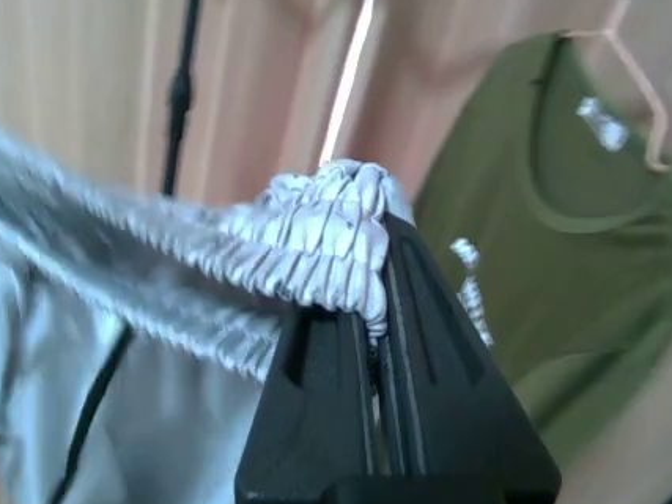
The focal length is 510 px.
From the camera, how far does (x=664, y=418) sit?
0.70 metres

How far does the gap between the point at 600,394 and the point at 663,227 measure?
118mm

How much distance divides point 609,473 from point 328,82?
2.341ft

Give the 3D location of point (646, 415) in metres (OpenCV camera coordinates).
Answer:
(0.428, 0.225, 0.707)

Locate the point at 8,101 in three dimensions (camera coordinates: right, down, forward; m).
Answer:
(-0.654, -0.301, 0.999)

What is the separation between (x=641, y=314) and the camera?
32.1 centimetres

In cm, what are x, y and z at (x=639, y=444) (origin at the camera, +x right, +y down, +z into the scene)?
(43.4, 27.5, 73.1)

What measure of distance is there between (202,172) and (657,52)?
66.6 cm

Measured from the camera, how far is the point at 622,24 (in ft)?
1.74

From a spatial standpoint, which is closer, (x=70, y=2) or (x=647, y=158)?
(x=647, y=158)

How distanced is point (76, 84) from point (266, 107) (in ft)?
1.27

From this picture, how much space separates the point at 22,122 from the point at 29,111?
0.04 m

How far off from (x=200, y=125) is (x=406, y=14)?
0.39 metres

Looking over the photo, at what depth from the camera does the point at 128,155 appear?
0.93 m

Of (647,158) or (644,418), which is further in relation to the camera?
(644,418)

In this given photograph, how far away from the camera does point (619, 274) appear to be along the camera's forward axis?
0.35m

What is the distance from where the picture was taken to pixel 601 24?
21.12 inches

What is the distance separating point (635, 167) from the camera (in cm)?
35.9

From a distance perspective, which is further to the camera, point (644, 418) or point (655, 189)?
point (644, 418)

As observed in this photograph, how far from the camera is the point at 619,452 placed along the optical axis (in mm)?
746

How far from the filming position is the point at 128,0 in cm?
76.7
